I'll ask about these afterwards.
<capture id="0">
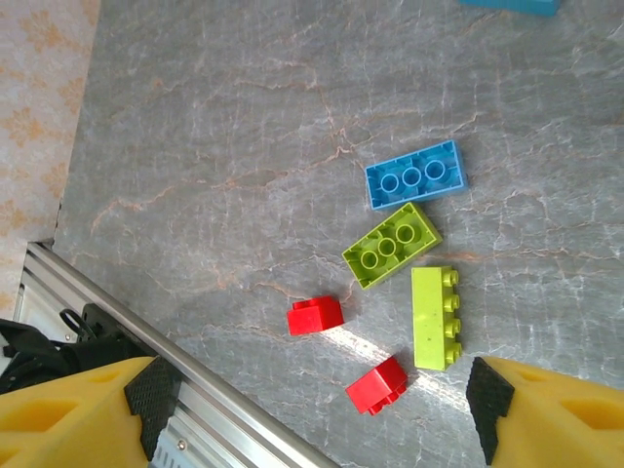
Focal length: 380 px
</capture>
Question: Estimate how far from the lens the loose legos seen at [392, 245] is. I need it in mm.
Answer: I'd say 274 mm.

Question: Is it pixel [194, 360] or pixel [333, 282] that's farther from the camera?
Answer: Pixel [194, 360] is farther.

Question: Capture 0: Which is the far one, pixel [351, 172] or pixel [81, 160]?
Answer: Pixel [81, 160] sits farther back.

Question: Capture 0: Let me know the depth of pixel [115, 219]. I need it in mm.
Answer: It's 487 mm away.

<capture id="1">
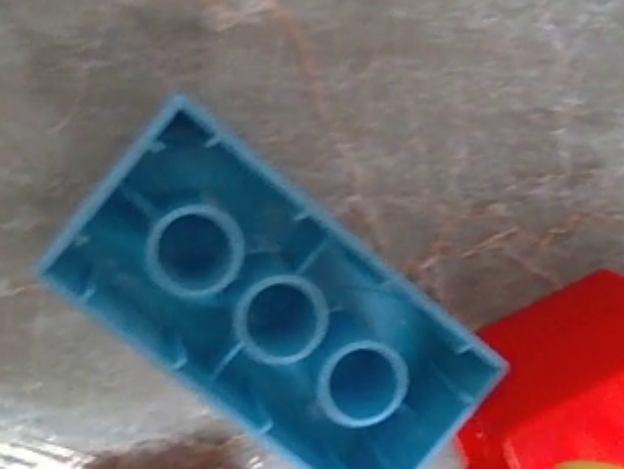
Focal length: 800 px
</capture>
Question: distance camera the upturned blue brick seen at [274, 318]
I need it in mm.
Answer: It's about 120 mm away.

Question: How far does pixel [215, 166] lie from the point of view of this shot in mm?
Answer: About 113 mm from the camera.

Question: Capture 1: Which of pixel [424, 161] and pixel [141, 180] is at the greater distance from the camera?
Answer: It would be pixel [424, 161].

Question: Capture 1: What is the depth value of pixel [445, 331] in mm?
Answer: I'd estimate 122 mm.

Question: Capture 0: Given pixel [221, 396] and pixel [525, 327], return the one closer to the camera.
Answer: Pixel [525, 327].

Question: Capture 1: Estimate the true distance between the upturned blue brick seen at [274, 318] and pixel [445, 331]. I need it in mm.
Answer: Close to 25 mm.

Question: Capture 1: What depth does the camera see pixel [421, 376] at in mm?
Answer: Approximately 128 mm.

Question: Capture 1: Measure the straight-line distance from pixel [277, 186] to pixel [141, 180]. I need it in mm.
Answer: That's roughly 19 mm.

